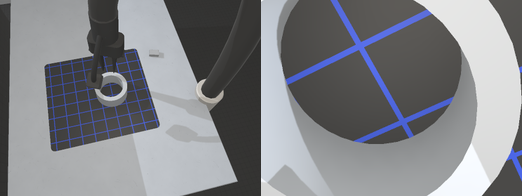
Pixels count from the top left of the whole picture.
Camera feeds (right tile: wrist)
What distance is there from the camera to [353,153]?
15.6cm

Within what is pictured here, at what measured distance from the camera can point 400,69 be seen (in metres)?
0.150

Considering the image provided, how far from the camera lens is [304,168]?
0.135m

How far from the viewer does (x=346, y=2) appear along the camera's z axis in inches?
5.57

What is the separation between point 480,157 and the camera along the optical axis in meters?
0.108

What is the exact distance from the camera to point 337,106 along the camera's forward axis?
159 mm

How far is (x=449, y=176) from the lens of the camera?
0.112m

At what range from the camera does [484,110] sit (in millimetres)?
102

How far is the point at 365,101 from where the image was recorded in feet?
0.514

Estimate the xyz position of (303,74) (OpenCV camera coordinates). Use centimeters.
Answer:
(-3.7, -1.0, 15.5)
